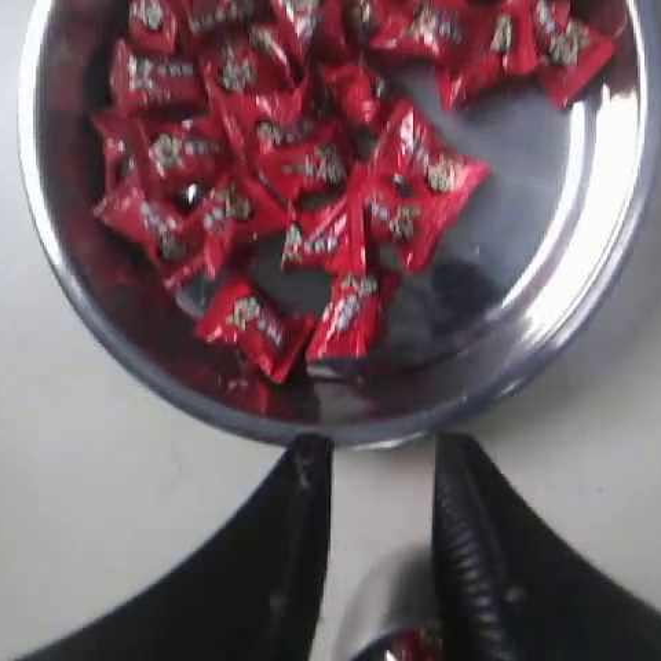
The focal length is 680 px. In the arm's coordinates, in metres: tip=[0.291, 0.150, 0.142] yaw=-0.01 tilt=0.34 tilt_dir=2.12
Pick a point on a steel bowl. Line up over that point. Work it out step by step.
Steel bowl: pixel (530, 260)
Going straight down, the gripper lands at: (448, 361)
Error right in the picture ≈ 0.030 m
Error up in the picture ≈ 0.039 m
Picture right, in the arm's axes = (cos(yaw), sin(yaw)) = (cos(-0.01), sin(-0.01)) = (1.000, -0.010)
Picture up, in the arm's axes = (-sin(yaw), cos(yaw)) = (0.010, 1.000)
Move = error right · picture right + error up · picture up = 0.030 · (1.000, -0.010) + 0.039 · (0.010, 1.000) = (0.030, 0.039) m
Target = tip + move = (0.291, 0.150) + (0.030, 0.039) = (0.321, 0.189) m
Length of the move = √(0.030² + 0.039²) = 0.049 m
Lined up before the move (within 0.02 m)? 0.049 ≥ 0.02, so no
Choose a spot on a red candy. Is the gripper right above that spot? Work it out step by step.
Red candy: pixel (240, 320)
Going straight down, the gripper lands at: (448, 361)
Error right in the picture ≈ -0.081 m
Error up in the picture ≈ 0.013 m
Picture right, in the arm's axes = (cos(yaw), sin(yaw)) = (cos(-0.01), sin(-0.01)) = (1.000, -0.010)
Picture up, in the arm's axes = (-sin(yaw), cos(yaw)) = (0.010, 1.000)
Move = error right · picture right + error up · picture up = -0.081 · (1.000, -0.010) + 0.013 · (0.010, 1.000) = (-0.081, 0.014) m
Target = tip + move = (0.291, 0.150) + (-0.081, 0.014) = (0.210, 0.164) m
Length of the move = √((-0.081)² + 0.014²) = 0.082 m
Lined up (within 0.02 m)? 0.082 ≥ 0.02, so no
